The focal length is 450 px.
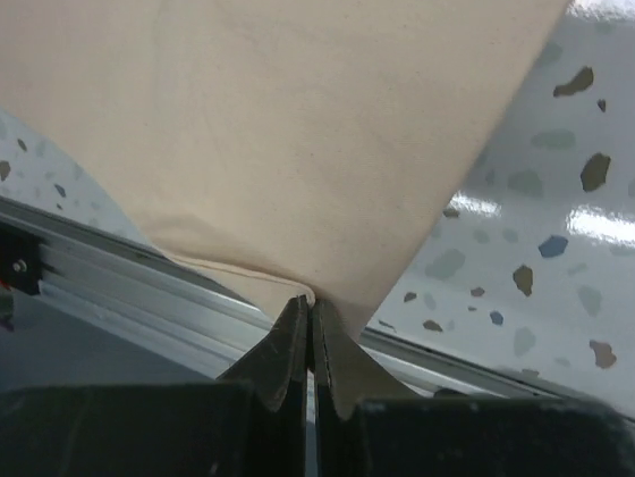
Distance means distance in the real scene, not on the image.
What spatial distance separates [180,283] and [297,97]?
234mm

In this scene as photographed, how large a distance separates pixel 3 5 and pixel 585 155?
1.177 feet

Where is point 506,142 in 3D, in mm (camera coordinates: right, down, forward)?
(104, -53, 247)

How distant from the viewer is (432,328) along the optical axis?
0.298m

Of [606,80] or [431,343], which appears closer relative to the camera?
[606,80]

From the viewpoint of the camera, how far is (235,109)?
216 millimetres

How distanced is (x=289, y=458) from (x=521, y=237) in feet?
0.786

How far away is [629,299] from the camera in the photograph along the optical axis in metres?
0.246

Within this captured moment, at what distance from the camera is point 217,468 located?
0.099 ft

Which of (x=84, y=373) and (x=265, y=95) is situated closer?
(x=265, y=95)

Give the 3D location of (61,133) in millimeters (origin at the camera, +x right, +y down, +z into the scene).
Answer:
(-160, -66, 278)

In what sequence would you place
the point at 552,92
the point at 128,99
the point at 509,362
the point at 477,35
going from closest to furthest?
the point at 477,35 < the point at 552,92 < the point at 128,99 < the point at 509,362

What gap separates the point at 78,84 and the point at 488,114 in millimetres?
236

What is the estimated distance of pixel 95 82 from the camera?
0.265 meters

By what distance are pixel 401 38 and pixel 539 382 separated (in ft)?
0.739

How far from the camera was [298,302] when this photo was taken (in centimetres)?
13.1

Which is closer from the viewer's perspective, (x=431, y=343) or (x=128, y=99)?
(x=128, y=99)

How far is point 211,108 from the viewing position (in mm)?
222

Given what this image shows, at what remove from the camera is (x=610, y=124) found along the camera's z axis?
0.225 metres

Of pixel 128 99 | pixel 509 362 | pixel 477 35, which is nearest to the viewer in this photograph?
pixel 477 35

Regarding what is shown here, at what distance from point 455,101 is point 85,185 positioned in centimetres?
34.0

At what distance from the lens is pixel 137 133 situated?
0.815 feet

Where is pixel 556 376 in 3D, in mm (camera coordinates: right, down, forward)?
(149, 86, 275)
